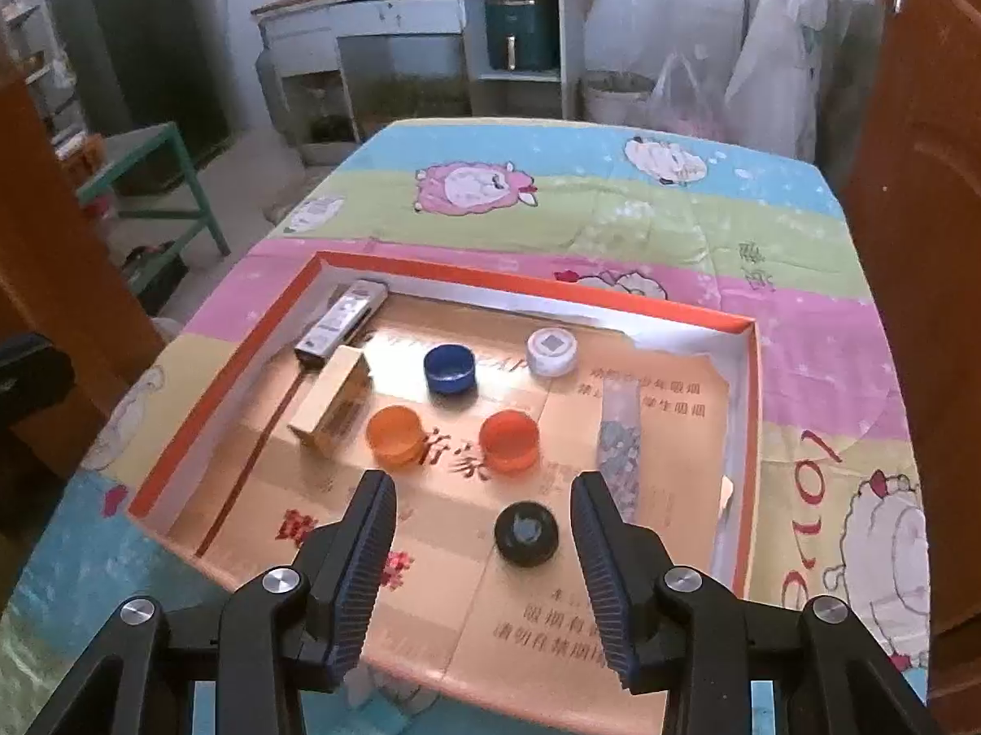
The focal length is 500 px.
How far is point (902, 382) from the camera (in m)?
0.57
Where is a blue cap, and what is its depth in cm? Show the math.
Pixel: (450, 368)
Edges: (425, 369), (474, 369)
Size in pixels = 474 − 425 = 49 px
Real size ≈ 2.8 cm
Depth = focal length × real size / size in pixels = 500 × 2.8 / 49 = 28.6 cm
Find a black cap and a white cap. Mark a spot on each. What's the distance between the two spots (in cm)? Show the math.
Black cap: at (527, 533), depth ≈ 21.4 cm
White cap: at (551, 352), depth ≈ 28.6 cm
Gap across the image ≈ 8.3 cm
Depth gap = 28.6 − 21.4 = 7.2 cm
Straight-line distance = √(gap across the image² + depth gap²) = √(8.3² + 7.2²) = 11.0 cm
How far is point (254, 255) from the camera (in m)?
0.41
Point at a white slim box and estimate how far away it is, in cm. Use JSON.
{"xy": [342, 322], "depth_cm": 31.7}
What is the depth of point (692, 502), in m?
0.23
